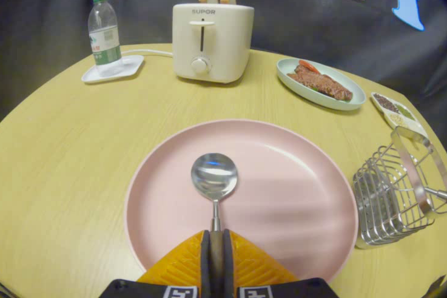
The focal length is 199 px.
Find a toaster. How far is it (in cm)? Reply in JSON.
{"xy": [211, 42], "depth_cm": 26.4}
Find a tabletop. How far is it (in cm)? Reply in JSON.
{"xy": [58, 141], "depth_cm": 22.4}
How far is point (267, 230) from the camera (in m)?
0.163
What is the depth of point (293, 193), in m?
0.188
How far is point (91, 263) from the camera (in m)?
0.125
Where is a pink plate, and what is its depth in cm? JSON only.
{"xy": [289, 202], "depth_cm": 18.2}
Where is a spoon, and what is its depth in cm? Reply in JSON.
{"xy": [214, 177], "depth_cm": 18.6}
